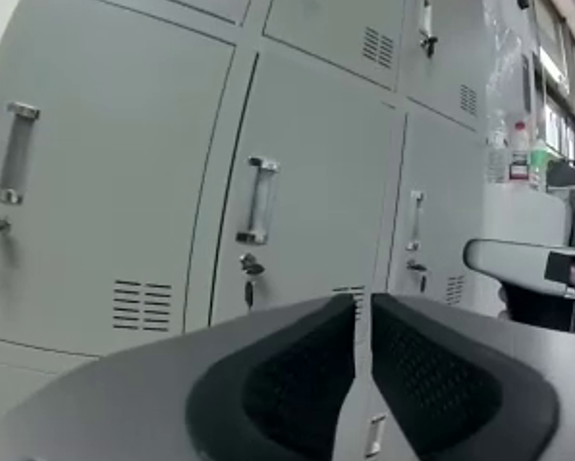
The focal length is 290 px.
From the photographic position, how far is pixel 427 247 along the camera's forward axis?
53.7cm

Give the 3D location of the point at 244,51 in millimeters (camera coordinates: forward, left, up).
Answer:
(350, 69, 237)

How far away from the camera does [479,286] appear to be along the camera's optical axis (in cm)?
63.4

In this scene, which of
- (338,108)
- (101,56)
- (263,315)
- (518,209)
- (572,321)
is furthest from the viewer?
(518,209)

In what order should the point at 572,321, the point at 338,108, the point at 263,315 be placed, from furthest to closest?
the point at 338,108 → the point at 572,321 → the point at 263,315

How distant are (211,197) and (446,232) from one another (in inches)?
18.33

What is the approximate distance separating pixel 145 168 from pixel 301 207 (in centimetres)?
21.0

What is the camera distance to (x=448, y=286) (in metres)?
0.581

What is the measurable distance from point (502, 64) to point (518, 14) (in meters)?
1.566

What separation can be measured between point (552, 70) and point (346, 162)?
13.008 feet

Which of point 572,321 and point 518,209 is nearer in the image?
point 572,321

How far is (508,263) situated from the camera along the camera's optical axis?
0.167 m

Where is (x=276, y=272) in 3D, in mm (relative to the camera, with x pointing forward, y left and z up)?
(422, 15, -59)

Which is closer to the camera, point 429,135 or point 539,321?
point 539,321

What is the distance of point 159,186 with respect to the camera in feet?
1.133

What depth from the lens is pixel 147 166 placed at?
1.103 feet

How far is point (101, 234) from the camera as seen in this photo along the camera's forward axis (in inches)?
12.99

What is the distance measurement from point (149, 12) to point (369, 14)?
0.367 metres

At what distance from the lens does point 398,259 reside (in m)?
0.510

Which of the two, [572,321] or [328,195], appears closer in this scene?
[572,321]

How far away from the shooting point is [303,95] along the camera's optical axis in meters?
0.393

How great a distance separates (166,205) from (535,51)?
3557mm

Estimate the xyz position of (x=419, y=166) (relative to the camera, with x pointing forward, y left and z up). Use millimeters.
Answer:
(502, -248, 113)
